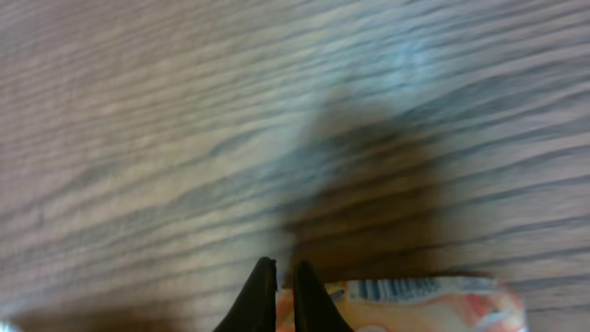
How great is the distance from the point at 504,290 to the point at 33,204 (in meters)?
0.205

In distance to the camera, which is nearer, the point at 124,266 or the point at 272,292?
the point at 272,292

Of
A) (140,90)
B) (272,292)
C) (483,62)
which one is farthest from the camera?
(140,90)

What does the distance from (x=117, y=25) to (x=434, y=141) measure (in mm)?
134

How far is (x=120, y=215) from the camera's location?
13.4cm

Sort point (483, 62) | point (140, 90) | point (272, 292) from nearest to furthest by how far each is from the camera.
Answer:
point (272, 292) < point (483, 62) < point (140, 90)

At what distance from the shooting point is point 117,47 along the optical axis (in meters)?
0.126

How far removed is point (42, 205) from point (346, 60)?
15.7 cm

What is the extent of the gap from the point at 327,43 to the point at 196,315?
12.3 cm

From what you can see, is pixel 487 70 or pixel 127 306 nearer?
pixel 487 70

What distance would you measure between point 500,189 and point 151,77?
0.136 m

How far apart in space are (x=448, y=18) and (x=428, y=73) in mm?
18

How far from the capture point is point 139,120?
0.416 feet

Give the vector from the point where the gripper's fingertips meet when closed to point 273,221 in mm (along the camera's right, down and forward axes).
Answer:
(-7, -13, 21)

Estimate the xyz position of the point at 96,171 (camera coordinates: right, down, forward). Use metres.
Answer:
(-0.089, 0.003, 0.135)

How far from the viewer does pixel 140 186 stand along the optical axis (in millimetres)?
130

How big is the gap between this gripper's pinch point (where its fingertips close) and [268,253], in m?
0.025

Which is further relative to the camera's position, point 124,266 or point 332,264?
point 124,266

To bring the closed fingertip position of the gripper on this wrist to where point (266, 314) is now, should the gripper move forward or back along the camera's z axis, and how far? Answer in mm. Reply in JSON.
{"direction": "back", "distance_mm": 33}

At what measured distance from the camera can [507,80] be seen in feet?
0.304

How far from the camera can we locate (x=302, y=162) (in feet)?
0.365

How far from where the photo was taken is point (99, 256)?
13.9cm

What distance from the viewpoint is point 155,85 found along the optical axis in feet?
0.405

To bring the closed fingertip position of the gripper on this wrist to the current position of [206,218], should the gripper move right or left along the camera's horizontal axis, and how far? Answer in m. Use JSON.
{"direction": "left", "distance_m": 0.035}

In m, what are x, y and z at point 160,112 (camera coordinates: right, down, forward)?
(-0.055, -0.022, 0.124)

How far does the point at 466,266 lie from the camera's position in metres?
0.100

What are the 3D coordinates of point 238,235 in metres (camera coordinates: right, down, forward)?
(-0.022, 0.029, 0.120)
